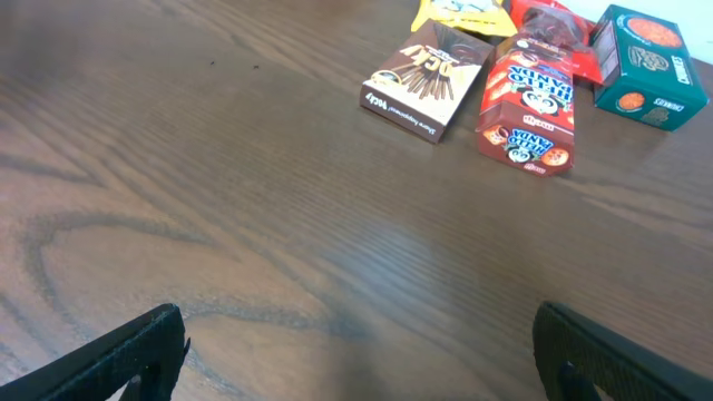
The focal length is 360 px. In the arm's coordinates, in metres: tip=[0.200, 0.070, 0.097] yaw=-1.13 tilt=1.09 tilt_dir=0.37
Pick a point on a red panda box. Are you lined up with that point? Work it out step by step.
Red panda box: at (529, 100)
Where the gripper would land, going straight down: (324, 399)
Offset right in the image: about 0.146 m
Offset up in the image: about 0.204 m
Image right, in the arm's axes = (cos(yaw), sin(yaw)) = (cos(-1.13), sin(-1.13)) = (0.427, -0.904)
Image up, in the arm's axes = (-sin(yaw), cos(yaw)) = (0.904, 0.427)
Move = offset right * image right + offset up * image up = 0.146 * (0.427, -0.904) + 0.204 * (0.904, 0.427) = (0.247, -0.045) m
New position = tip + move = (0.200, 0.070) + (0.247, -0.045) = (0.447, 0.025) m
Length of the move = sqrt(0.247^2 + (-0.045)^2) = 0.251 m
Lined up (within 0.02 m)? 0.251 >= 0.02, so no
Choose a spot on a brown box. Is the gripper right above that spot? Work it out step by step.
Brown box: at (429, 77)
Where the gripper would land, going straight down: (324, 399)
Offset right in the image: about 0.073 m
Offset up in the image: about 0.240 m
Image right, in the arm's axes = (cos(yaw), sin(yaw)) = (cos(-1.13), sin(-1.13)) = (0.427, -0.904)
Image up, in the arm's axes = (-sin(yaw), cos(yaw)) = (0.904, 0.427)
Move = offset right * image right + offset up * image up = 0.073 * (0.427, -0.904) + 0.240 * (0.904, 0.427) = (0.248, 0.036) m
New position = tip + move = (0.200, 0.070) + (0.248, 0.036) = (0.448, 0.106) m
Length of the move = sqrt(0.248^2 + 0.036^2) = 0.251 m
Lined up (within 0.02 m)? 0.251 >= 0.02, so no
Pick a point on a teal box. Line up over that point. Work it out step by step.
Teal box: at (653, 67)
Where the gripper would land, going straight down: (324, 399)
Offset right in the image: about 0.298 m
Offset up in the image: about 0.284 m
Image right, in the arm's axes = (cos(yaw), sin(yaw)) = (cos(-1.13), sin(-1.13)) = (0.427, -0.904)
Image up, in the arm's axes = (-sin(yaw), cos(yaw)) = (0.904, 0.427)
Move = offset right * image right + offset up * image up = 0.298 * (0.427, -0.904) + 0.284 * (0.904, 0.427) = (0.384, -0.148) m
New position = tip + move = (0.200, 0.070) + (0.384, -0.148) = (0.584, -0.078) m
Length of the move = sqrt(0.384^2 + (-0.148)^2) = 0.412 m
Already lined up (within 0.02 m)? 0.412 >= 0.02, so no
